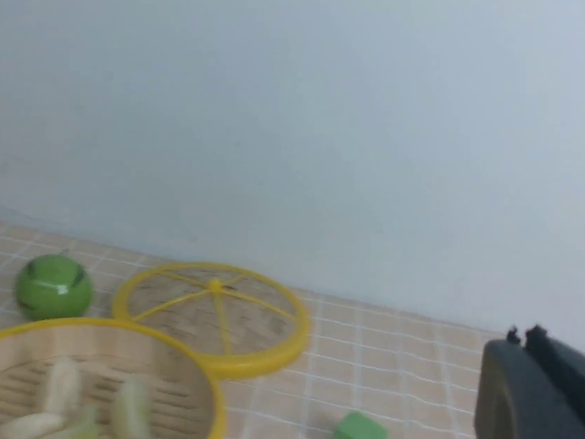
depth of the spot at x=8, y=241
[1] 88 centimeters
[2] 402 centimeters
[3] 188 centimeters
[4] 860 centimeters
[1]
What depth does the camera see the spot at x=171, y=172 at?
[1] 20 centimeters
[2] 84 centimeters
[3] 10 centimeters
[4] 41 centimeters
[2]
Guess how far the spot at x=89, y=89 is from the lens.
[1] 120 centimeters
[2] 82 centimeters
[2]
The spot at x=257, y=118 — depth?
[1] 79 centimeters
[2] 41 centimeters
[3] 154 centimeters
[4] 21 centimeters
[1]
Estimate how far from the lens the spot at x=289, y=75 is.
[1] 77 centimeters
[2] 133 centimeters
[1]
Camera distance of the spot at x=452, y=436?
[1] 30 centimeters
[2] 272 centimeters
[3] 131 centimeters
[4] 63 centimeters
[4]
